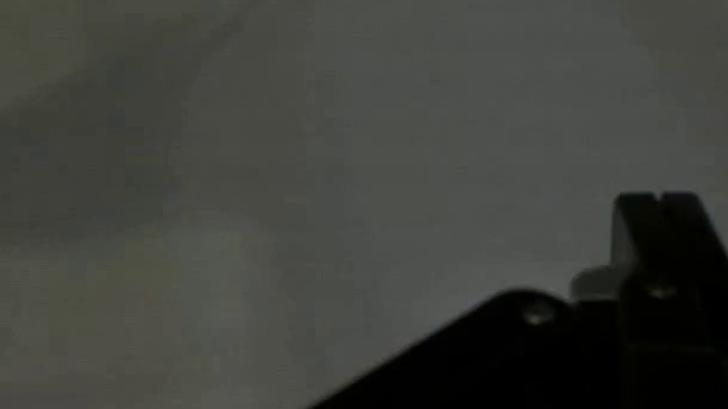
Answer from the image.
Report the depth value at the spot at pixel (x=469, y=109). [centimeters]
Maybe 27.9 centimeters.
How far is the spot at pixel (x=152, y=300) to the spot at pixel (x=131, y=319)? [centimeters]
Somewhere around 0.8 centimeters.
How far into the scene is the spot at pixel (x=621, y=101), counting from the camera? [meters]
Looks like 0.265 meters.
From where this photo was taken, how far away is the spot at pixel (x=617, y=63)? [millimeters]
274 millimeters, roughly.
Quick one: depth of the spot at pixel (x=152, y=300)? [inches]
The spot at pixel (x=152, y=300) sits about 10.4 inches away.
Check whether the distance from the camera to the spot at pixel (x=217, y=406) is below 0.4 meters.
Yes
